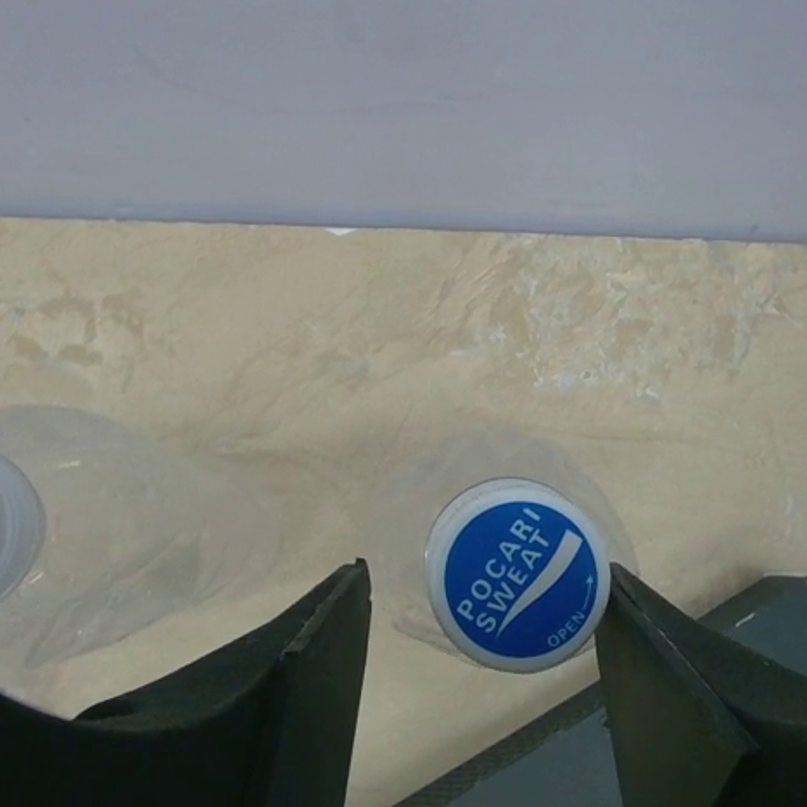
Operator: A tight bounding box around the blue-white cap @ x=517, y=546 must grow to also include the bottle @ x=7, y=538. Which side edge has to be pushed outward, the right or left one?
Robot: Left
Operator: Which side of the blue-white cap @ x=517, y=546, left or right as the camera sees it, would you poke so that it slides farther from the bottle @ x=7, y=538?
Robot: Left
